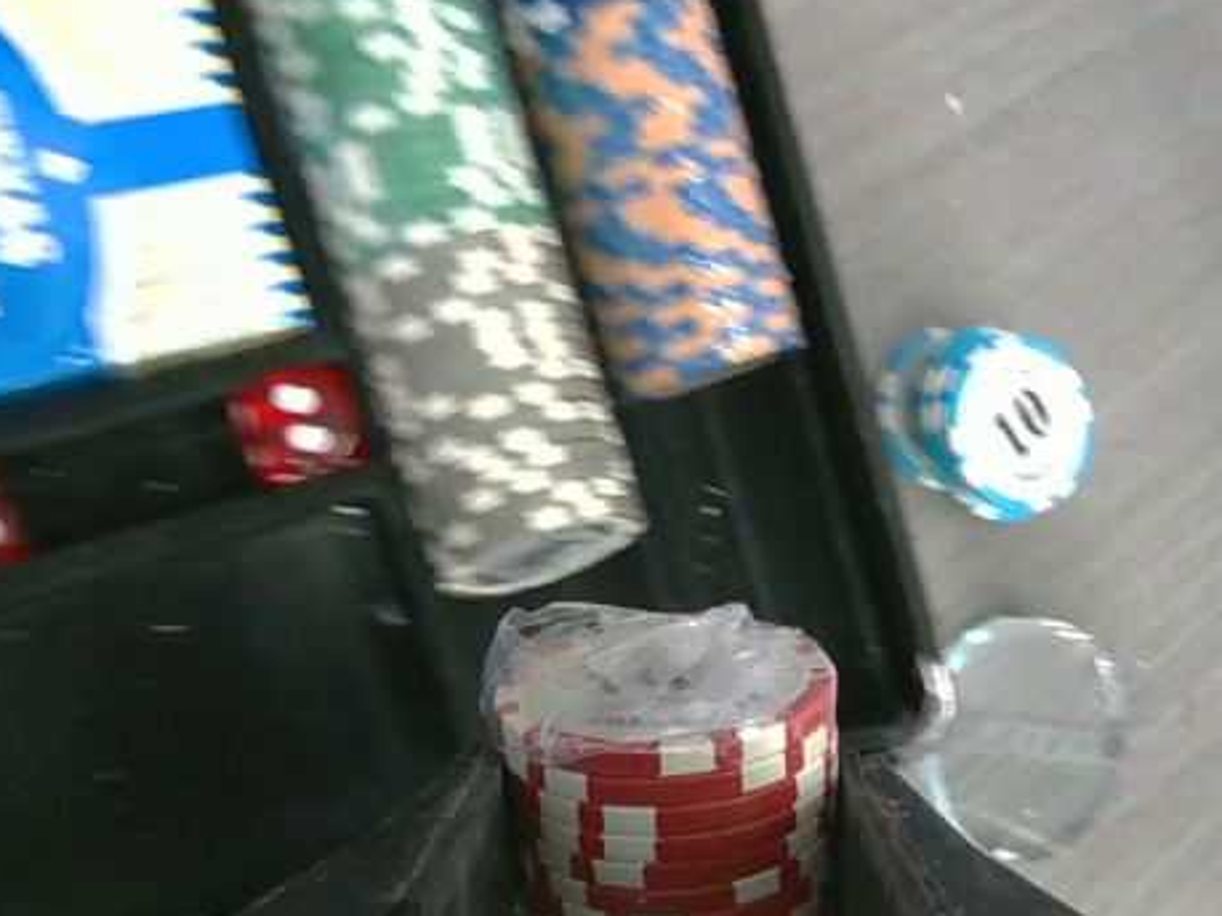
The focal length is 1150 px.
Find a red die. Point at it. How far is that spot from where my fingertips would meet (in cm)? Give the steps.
Where the fingertips would meet: at (664, 771), depth: about 14.9 cm
Red die: at (294, 414), depth: about 20.3 cm
Forward = object depth - fingertip depth = 20.3 - 14.9 = 5.4 cm
Right of the fingertips: about -6.7 cm
Down from the fingertips: about -5.6 cm
Distance = sqrt(forward^2 + right^2 + down^2) = sqrt(5.4^2 + (-6.7)^2 + (-5.6)^2) = 10.3 cm
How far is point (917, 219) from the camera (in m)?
0.287
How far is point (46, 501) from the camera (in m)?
0.203
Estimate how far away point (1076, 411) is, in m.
0.270
